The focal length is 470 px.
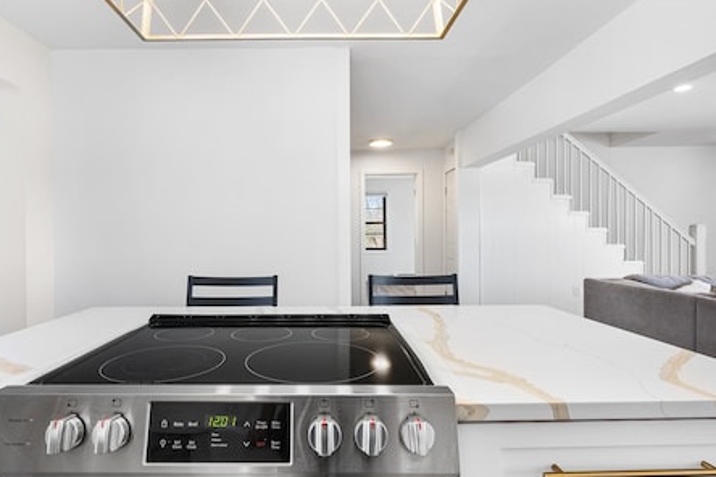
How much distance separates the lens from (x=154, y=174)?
276cm

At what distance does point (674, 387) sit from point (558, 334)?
0.43 metres

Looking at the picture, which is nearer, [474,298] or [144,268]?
[144,268]

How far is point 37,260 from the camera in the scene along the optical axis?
2.61 meters

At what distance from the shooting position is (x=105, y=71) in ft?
8.93

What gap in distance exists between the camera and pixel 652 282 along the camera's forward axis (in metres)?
3.75

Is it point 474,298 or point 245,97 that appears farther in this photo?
point 474,298

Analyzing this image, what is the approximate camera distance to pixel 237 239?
2819mm

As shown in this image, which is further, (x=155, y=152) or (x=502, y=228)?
(x=502, y=228)

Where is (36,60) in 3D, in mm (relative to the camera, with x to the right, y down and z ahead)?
(-1861, -1030, 2557)

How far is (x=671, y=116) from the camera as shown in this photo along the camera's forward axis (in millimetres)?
5140

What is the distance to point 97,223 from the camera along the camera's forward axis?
8.97 ft

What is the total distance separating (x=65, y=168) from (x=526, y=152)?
496 centimetres

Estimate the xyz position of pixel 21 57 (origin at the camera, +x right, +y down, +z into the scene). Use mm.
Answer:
(-1861, -1004, 2440)

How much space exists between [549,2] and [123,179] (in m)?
2.49

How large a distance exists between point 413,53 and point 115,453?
2.84m

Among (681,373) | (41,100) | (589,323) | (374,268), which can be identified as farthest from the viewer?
(374,268)

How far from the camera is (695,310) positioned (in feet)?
9.43

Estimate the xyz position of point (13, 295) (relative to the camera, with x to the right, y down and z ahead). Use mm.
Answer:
(-1995, 332, 2561)

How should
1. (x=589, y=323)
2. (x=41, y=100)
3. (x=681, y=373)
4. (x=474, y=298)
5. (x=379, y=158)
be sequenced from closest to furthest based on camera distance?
(x=681, y=373) → (x=589, y=323) → (x=41, y=100) → (x=474, y=298) → (x=379, y=158)

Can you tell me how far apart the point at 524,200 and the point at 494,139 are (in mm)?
1462

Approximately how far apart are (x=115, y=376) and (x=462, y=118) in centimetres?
452

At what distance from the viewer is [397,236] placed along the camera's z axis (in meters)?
8.65
